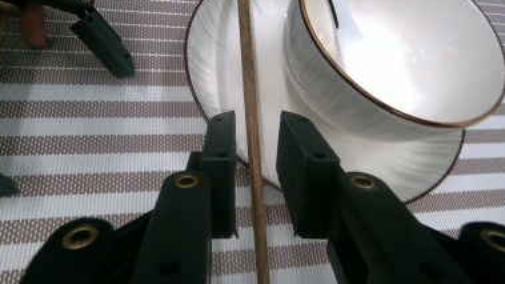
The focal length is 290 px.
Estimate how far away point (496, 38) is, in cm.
15.3
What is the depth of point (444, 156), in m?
0.168
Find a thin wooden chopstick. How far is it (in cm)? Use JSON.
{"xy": [249, 80], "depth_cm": 16.0}
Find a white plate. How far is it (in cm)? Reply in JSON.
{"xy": [412, 164], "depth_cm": 17.5}
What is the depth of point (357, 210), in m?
0.061
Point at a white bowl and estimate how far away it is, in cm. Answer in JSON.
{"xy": [404, 83], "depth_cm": 17.6}
